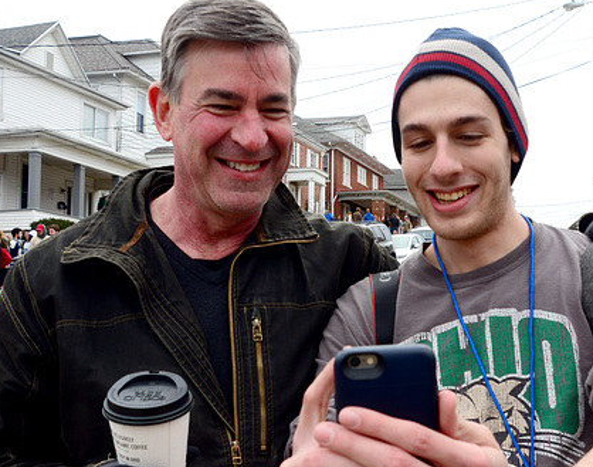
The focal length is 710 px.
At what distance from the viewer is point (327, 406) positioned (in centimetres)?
138

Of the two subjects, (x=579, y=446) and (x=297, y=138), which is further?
(x=297, y=138)

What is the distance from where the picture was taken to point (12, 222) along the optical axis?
25298 millimetres

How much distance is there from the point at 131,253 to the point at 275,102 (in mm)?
653

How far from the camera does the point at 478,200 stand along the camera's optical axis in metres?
2.02

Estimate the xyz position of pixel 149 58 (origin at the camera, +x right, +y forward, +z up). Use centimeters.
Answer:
(-730, 3565, 863)

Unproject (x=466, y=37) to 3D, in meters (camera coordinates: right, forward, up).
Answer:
(0.47, 2.04, 0.54)

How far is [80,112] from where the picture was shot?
30.8 metres

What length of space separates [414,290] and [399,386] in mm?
960

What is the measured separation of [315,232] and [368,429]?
129cm

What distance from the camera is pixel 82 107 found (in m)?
31.0

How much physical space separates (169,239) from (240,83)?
54 cm

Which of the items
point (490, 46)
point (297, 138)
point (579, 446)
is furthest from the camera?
point (297, 138)

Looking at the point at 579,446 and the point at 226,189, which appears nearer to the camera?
the point at 579,446

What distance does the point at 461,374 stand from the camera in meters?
1.93

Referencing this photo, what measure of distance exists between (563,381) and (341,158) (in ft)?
157

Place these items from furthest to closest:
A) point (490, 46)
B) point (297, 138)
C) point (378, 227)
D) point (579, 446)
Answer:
point (297, 138) > point (378, 227) > point (490, 46) > point (579, 446)

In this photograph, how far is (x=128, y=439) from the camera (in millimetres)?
1544

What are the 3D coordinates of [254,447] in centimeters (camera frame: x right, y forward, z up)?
(-12, 196, -60)

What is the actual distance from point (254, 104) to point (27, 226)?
25.0 metres

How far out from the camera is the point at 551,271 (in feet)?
6.40

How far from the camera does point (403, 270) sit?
7.19 feet

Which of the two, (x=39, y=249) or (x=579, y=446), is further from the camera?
(x=39, y=249)
